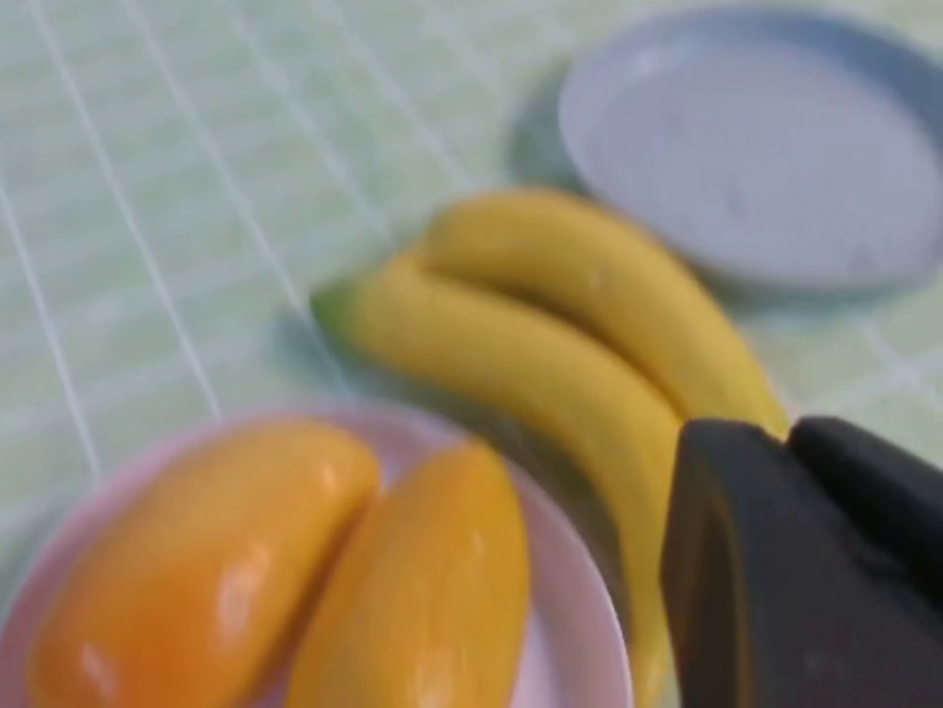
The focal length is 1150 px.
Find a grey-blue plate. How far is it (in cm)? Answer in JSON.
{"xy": [766, 134], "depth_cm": 56.2}
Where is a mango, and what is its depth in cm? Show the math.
Location: (182, 611)
Endpoints: (112, 524), (296, 630)
Apparent span = √((296 - 112)² + (630 - 524)²) = 212 px
Physical span ≈ 6.2 cm
Distance from the camera = focal length · physical span / apparent span = 1150 · 6.2 / 212 = 33.6 cm
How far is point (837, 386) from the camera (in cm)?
44.3
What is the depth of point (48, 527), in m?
0.406
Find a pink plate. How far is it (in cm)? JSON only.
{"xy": [575, 668], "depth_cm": 35.5}
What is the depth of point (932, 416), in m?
0.431
